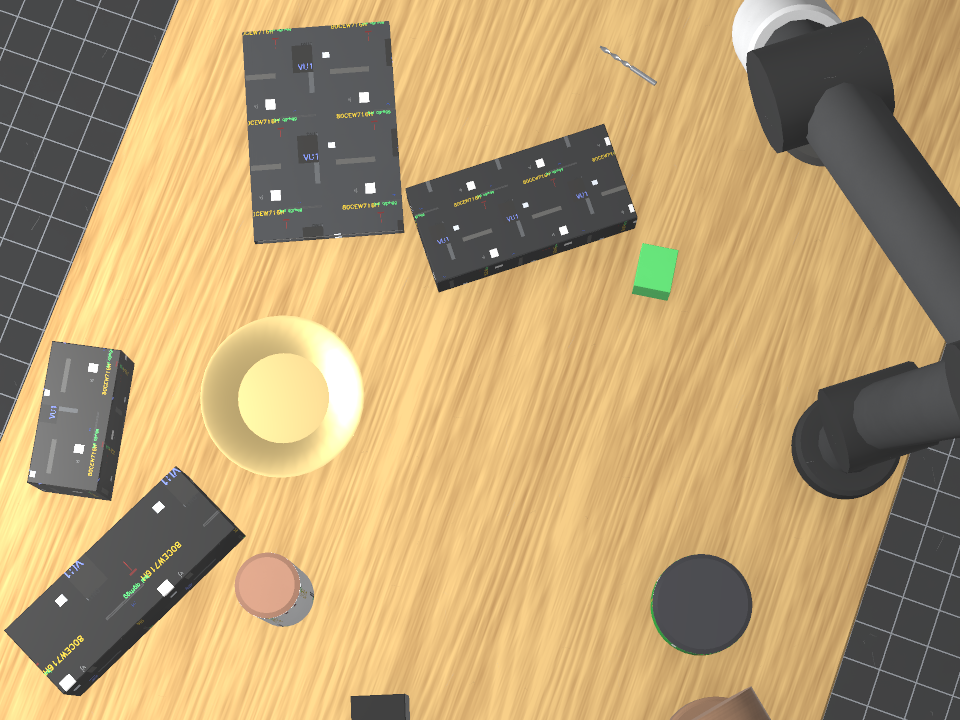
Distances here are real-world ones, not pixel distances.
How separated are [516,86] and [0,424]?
922 mm

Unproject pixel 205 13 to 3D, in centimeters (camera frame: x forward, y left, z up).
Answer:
(193.0, 25.1, 31.6)

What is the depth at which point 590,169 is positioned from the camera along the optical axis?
1.856 metres

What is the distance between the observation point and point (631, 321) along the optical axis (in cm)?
187.4

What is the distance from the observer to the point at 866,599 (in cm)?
247.7

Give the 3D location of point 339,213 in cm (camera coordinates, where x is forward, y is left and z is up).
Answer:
(188.3, 12.5, 13.0)

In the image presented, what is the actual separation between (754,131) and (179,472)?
23.48 inches

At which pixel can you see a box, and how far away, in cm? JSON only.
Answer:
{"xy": [521, 207], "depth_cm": 185.1}

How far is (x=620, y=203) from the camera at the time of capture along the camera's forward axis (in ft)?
6.070

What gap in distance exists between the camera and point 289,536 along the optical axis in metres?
1.844

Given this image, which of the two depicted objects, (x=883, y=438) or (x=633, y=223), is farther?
(x=633, y=223)

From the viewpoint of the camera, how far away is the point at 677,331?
187.2 cm

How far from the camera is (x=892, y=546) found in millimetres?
2488

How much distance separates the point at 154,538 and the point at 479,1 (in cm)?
57.1

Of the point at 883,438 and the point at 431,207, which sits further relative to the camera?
the point at 431,207

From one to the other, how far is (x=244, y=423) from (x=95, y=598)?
0.675 feet

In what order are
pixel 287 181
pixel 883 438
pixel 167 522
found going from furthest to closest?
1. pixel 287 181
2. pixel 167 522
3. pixel 883 438

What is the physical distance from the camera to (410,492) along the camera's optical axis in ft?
6.068
